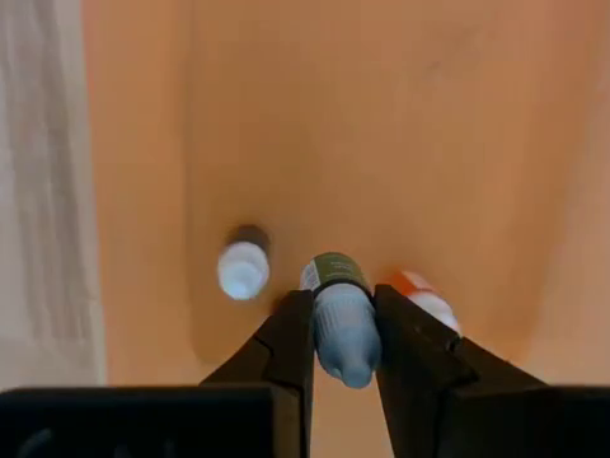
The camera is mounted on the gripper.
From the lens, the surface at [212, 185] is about 16.7 cm away.
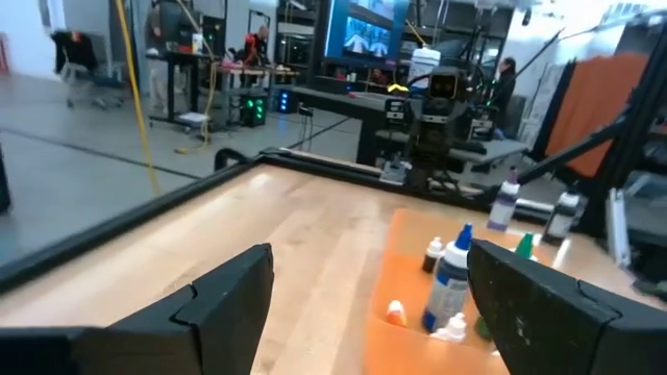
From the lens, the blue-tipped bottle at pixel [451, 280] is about 32.1 cm away.
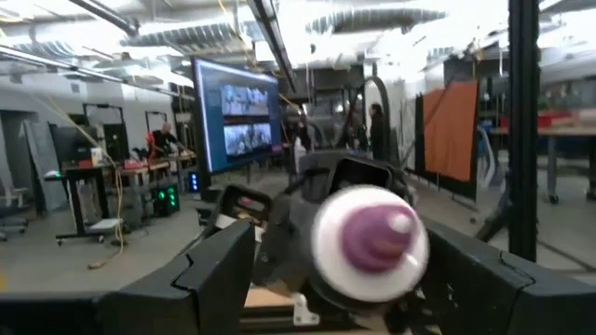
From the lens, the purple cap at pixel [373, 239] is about 7.6 cm away.
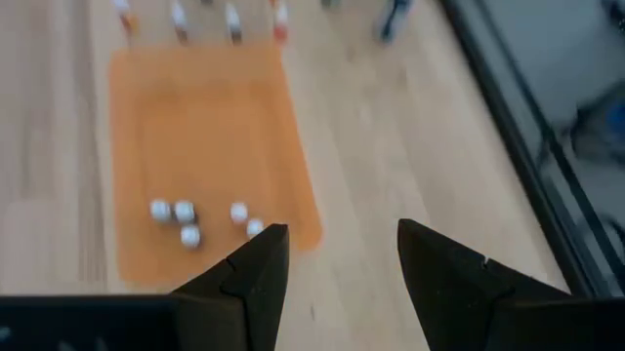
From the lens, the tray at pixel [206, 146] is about 39.7 cm away.
